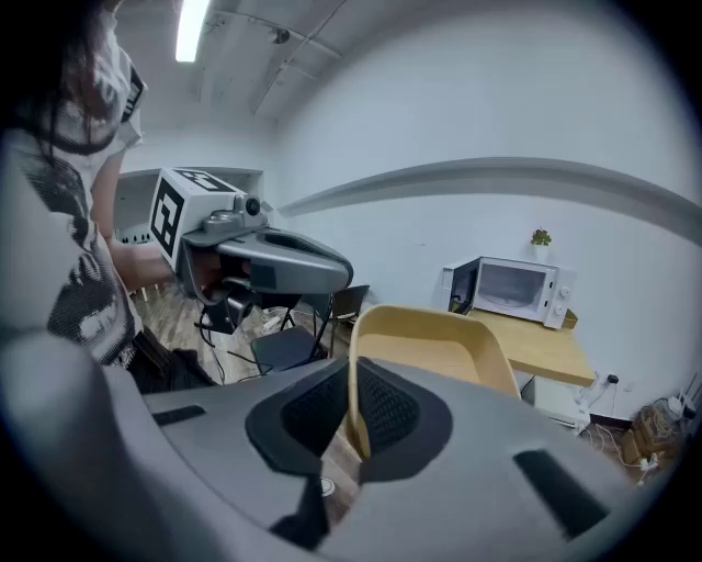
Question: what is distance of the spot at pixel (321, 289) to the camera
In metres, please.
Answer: 0.13

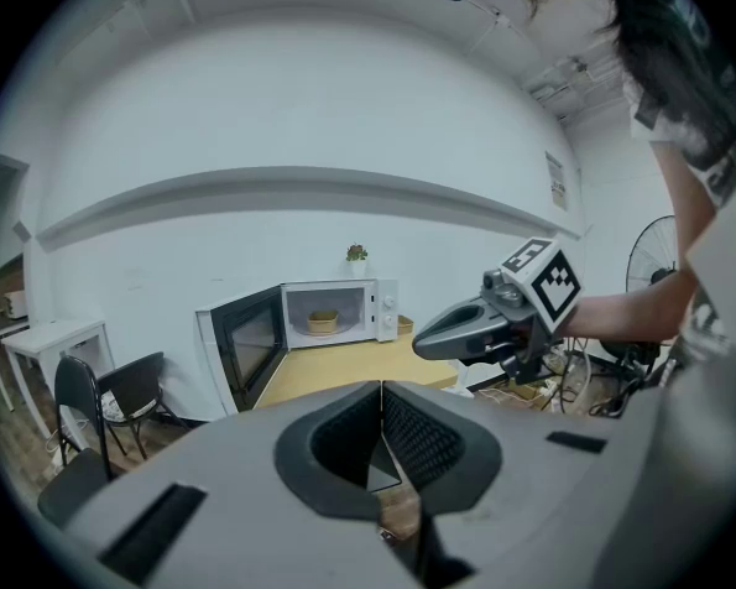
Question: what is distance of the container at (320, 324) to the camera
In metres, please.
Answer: 0.70

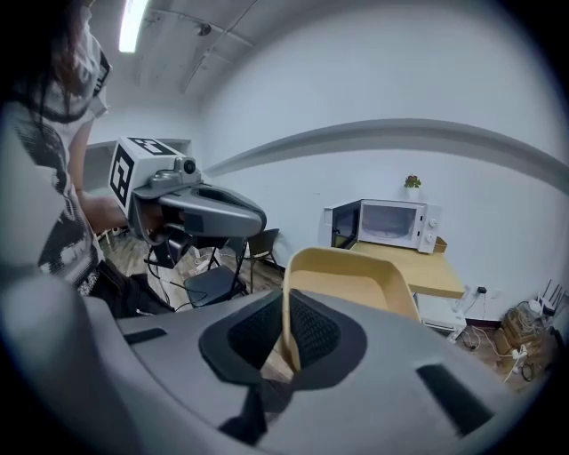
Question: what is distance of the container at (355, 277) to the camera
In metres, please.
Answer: 0.16

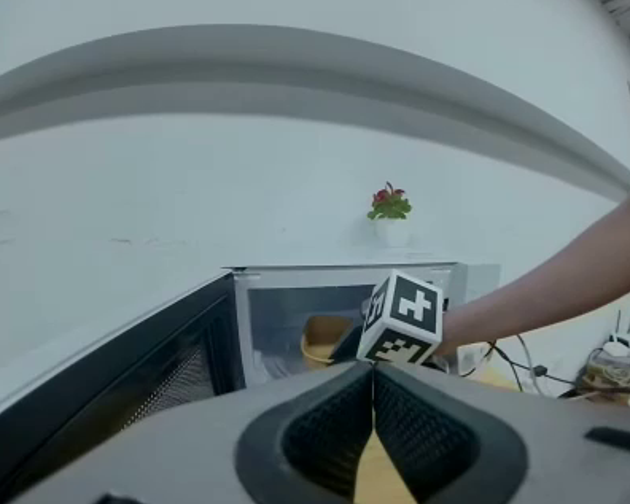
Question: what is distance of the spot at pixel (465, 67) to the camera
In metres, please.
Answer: 0.46

